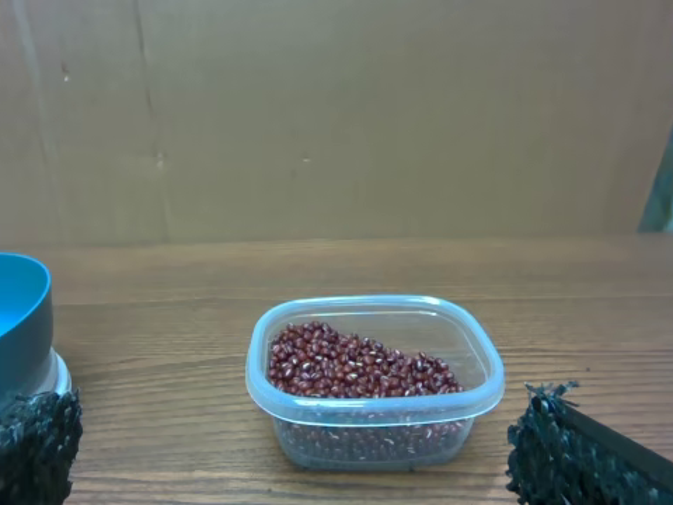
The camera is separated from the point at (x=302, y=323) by 346 mm.
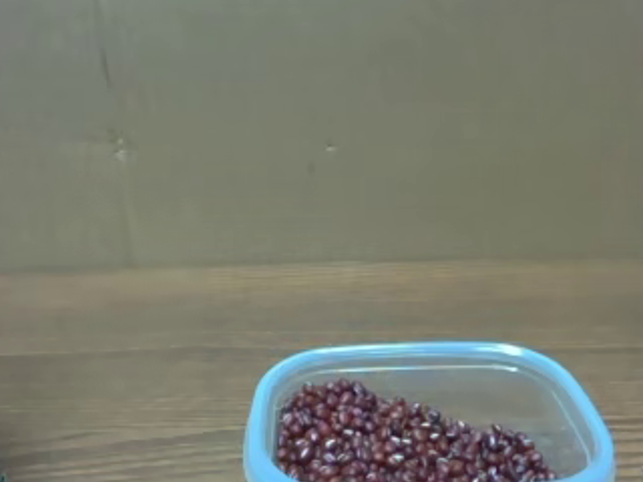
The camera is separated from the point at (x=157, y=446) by 387 mm.
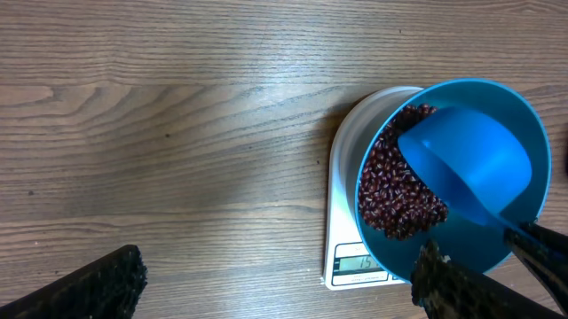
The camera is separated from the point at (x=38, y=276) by 278 mm.
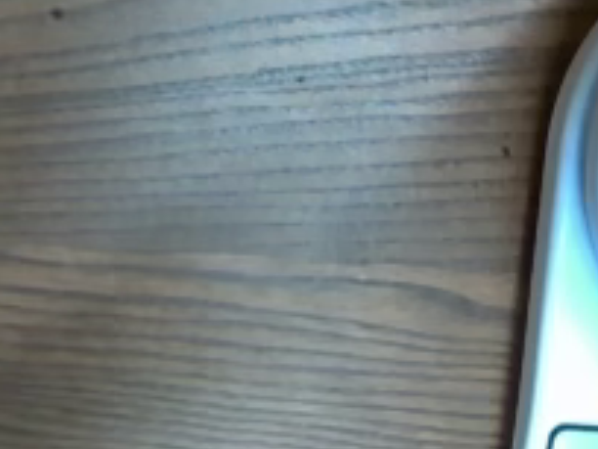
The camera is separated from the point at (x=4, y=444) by 301 mm.
